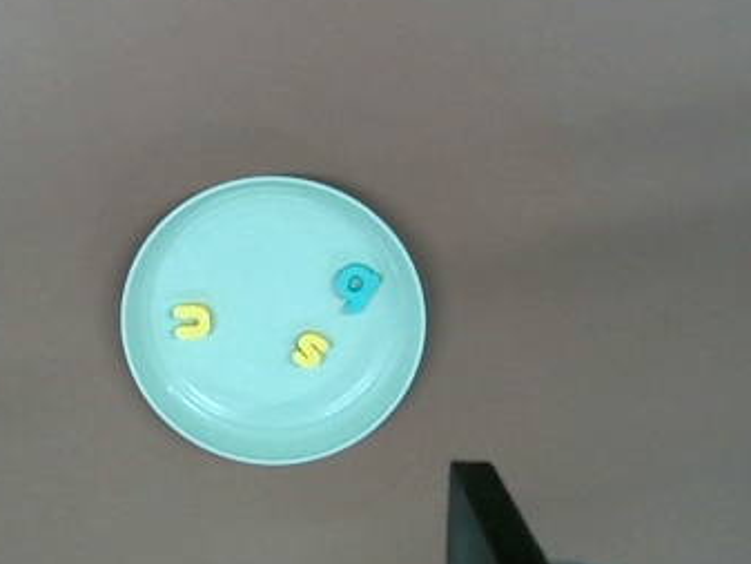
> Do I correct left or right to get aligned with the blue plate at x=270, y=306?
Right
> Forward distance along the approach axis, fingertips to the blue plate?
0.409 meters
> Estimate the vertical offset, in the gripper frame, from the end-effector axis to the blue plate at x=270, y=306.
Down by 0.082 meters
